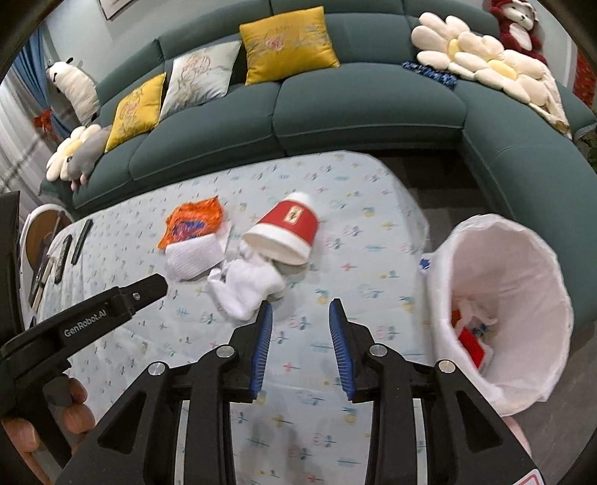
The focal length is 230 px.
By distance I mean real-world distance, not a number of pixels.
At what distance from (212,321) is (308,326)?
0.125 m

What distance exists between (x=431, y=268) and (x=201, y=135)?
84.5 centimetres

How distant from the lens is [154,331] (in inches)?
10.96

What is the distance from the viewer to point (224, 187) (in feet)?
1.329

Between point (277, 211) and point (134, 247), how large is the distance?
0.321 m

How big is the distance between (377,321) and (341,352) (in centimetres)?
16.6

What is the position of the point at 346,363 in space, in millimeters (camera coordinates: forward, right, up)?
(79, 18, -42)

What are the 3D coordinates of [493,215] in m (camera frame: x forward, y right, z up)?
(0.229, 0.262, 0.048)

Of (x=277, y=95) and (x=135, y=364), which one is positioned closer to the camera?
(x=135, y=364)

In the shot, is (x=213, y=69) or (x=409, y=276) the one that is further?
(x=213, y=69)

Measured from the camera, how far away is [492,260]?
0.914ft

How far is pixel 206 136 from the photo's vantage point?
0.726m

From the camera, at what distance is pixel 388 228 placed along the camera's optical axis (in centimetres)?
29.1

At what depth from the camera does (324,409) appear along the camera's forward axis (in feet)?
0.647

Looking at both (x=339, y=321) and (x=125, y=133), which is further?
(x=125, y=133)

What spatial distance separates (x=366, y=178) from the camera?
34.6 centimetres

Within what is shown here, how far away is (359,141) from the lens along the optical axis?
2.362 feet

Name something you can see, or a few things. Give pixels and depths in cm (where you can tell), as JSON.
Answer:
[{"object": "lined bin", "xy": [499, 298]}, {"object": "crumpled white tissue", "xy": [246, 287], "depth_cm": 26.0}, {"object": "orange wrapper", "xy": [193, 220], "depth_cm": 36.1}, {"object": "tipped red paper cup", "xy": [287, 227], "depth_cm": 27.1}, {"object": "table", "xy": [372, 179], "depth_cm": 34.2}]
